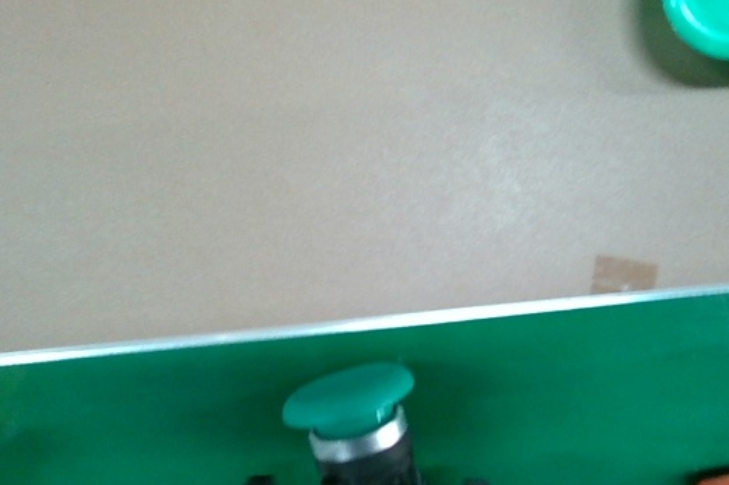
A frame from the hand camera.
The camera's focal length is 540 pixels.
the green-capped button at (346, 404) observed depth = 155mm
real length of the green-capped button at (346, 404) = 40mm
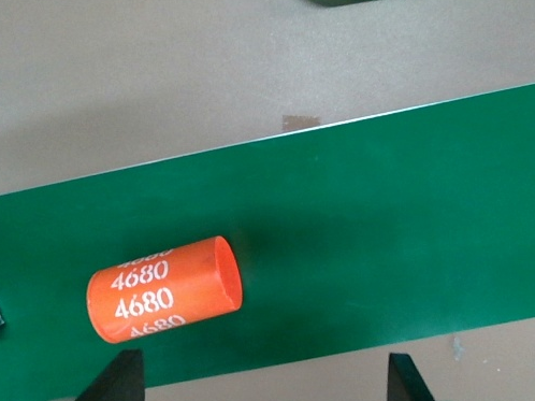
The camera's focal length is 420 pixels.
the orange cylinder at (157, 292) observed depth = 221mm
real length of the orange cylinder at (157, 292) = 85mm
